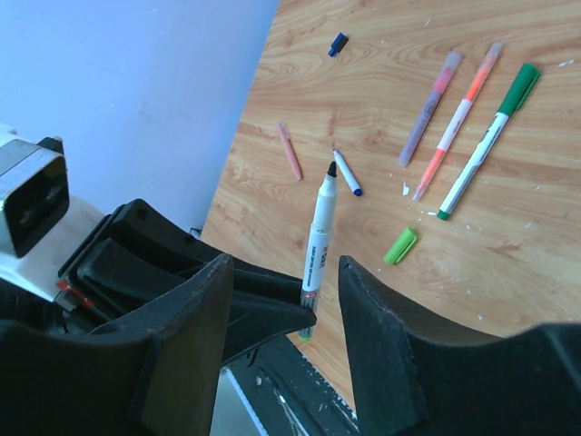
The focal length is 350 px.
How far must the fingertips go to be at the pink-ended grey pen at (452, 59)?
30.9cm.
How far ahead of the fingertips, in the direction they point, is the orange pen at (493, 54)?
23.0cm.
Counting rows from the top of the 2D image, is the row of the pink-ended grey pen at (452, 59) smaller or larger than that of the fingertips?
Smaller.
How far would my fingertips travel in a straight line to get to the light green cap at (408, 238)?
22.3cm.
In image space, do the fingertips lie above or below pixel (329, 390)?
Above.
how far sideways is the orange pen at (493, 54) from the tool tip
Right by 18.9cm.
